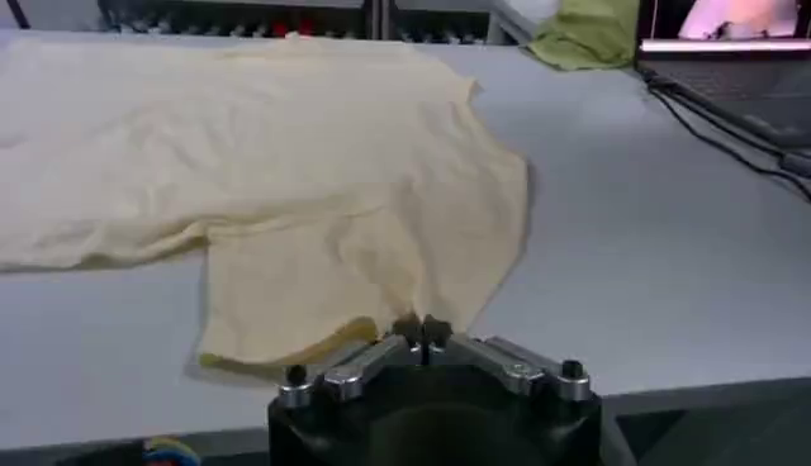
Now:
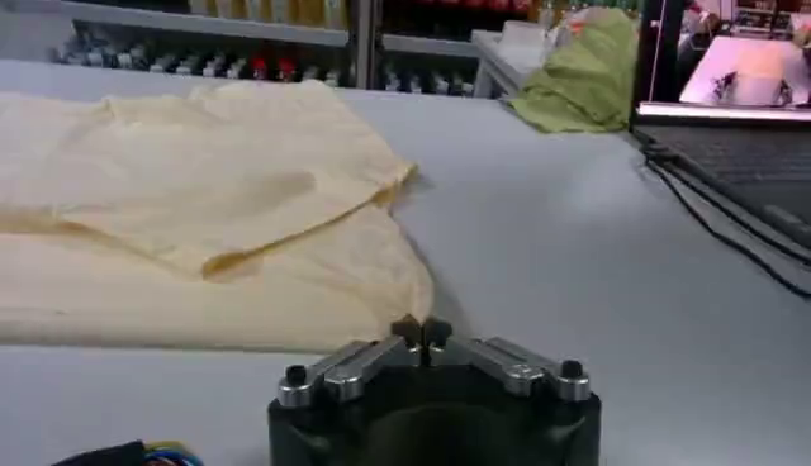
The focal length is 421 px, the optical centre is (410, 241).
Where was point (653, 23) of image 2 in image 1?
out of view
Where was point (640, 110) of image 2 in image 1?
[643, 47]
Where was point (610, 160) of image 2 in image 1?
[617, 90]
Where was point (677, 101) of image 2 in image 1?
[676, 38]
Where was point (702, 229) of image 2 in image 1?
[692, 137]
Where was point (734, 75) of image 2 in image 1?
[726, 13]
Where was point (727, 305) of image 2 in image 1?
[707, 184]
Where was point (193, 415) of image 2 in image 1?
[356, 243]
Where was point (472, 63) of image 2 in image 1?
[483, 19]
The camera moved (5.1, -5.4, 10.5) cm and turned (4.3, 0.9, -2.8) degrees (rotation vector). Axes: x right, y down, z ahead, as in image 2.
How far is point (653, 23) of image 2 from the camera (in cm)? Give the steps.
Same point in image 1: out of view, so can't triangulate
Depth ≈ 51.3 cm
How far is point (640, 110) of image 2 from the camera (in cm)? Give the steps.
Same point in image 1: (643, 47)
Lens distortion: small
With the camera's turn undone = (643, 47) rotated by (-4.3, -0.9, 2.8) degrees = (636, 96)
Disparity in y = 96 − 110 = -14 px
Pixels from centre = 96 − 241 = -145 px
Depth = (focal length × move down − pixels from centre × move ahead) / disparity = (421 × (-5.4) − (-145) × 10.5) / (-14) = (-2273.4 − (-1522.5)) / (-14) = -750.9 / (-14) = 53.6 cm
